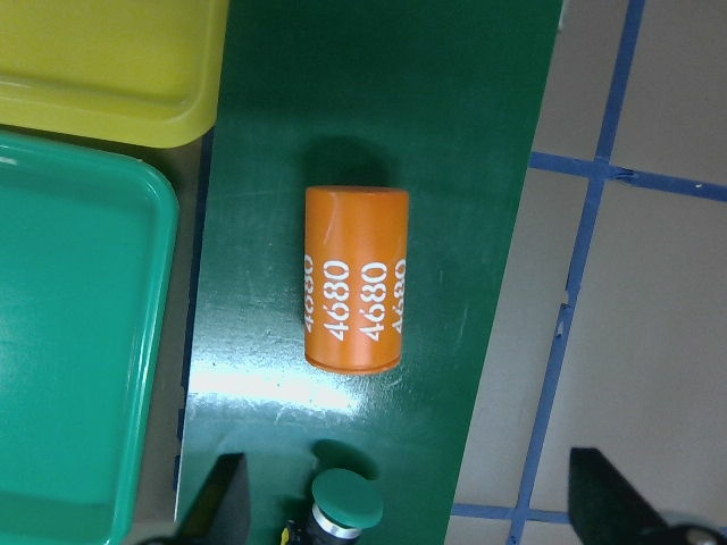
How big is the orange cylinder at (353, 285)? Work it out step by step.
Actual span ≈ 8.1 cm
Edge pixels: (351, 373), (357, 187)
Span in pixels = √((357 - 351)² + (373 - 187)²) = 186 px
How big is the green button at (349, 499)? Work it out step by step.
Actual span ≈ 3.9 cm
Edge pixels: (313, 481), (381, 516)
Span in pixels = √((381 - 313)² + (516 - 481)²) = 76 px
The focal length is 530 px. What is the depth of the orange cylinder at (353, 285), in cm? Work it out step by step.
Distance = focal length × actual span / span in pixels = 530 × 8.1 / 186 = 23.1 cm
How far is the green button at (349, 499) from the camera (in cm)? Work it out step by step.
Distance = focal length × actual span / span in pixels = 530 × 3.9 / 76 = 27.2 cm
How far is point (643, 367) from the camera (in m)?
0.363
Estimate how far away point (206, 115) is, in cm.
27.8
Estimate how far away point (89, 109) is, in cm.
27.4
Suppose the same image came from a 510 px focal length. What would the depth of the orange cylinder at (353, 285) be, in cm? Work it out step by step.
Distance = focal length × actual span / span in pixels = 510 × 8.1 / 186 = 22.2 cm
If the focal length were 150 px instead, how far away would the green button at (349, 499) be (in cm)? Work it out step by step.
Distance = focal length × actual span / span in pixels = 150 × 3.9 / 76 = 7.7 cm
